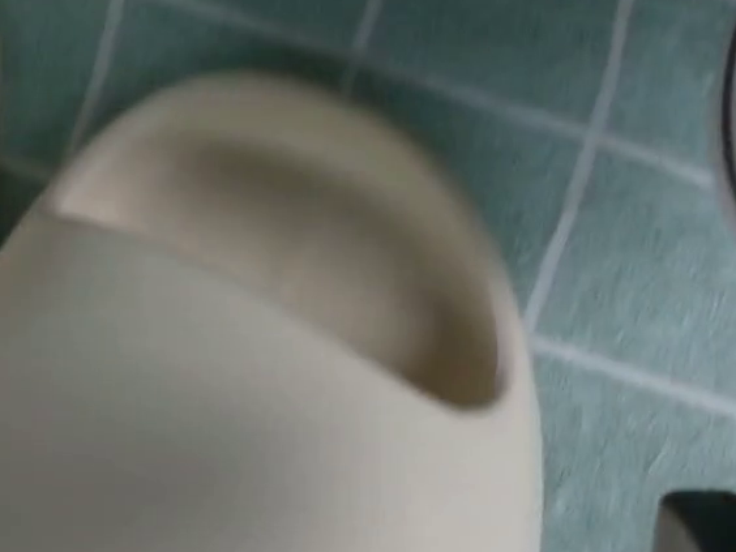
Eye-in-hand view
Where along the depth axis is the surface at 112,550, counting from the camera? 0.151 meters
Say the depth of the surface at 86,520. 0.153 meters
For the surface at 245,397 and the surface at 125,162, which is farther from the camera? The surface at 125,162
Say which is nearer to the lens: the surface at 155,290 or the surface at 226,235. The surface at 155,290
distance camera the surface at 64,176 0.198 meters
